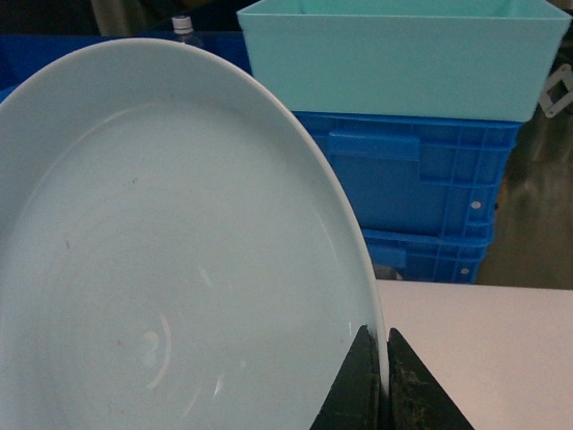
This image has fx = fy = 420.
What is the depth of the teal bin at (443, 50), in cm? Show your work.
Real size ≈ 31.0 cm
Edges: (246, 41), (554, 56)
Size in pixels = √((554 − 246)² + (56 − 41)²) = 308 px
Depth = focal length × real size / size in pixels = 420 × 31.0 / 308 = 42.3 cm
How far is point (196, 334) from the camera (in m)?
0.124
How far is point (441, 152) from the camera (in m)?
0.476
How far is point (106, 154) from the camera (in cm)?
14.0
